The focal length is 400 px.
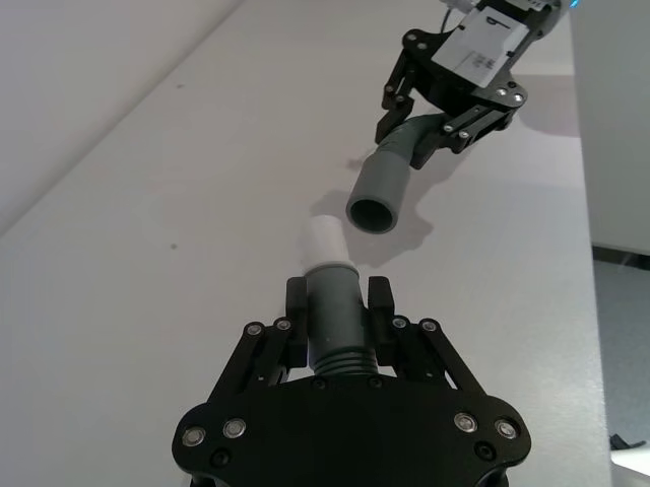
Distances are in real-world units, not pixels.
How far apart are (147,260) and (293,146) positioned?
0.635ft

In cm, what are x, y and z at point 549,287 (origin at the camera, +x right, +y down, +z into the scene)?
(17.1, 3.2, 30.1)

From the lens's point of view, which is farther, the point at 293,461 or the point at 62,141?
the point at 62,141

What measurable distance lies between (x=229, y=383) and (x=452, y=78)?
213 mm

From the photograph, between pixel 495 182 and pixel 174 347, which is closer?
pixel 174 347

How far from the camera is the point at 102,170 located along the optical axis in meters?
0.375

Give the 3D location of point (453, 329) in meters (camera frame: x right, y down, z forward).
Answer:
(0.089, 0.058, 0.276)

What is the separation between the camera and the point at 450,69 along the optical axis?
242 millimetres

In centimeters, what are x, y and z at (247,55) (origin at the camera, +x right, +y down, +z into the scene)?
(-11.2, -27.8, 58.2)

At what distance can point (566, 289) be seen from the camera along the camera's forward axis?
0.300 metres

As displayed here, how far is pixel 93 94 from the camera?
433 mm

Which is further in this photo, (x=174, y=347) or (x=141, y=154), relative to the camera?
(x=141, y=154)

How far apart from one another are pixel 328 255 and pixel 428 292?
150 millimetres

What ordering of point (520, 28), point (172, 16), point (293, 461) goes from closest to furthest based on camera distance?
point (293, 461), point (520, 28), point (172, 16)

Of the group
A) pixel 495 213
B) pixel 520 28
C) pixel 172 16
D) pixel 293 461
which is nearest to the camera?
pixel 293 461

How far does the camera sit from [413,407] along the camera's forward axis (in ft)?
0.350

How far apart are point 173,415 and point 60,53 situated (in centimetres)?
36.4

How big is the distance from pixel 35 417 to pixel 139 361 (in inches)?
2.28

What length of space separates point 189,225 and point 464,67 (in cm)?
23.6

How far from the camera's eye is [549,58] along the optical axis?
0.542 metres

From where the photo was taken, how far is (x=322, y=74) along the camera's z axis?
21.36 inches

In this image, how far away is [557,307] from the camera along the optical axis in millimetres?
290

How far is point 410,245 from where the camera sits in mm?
324
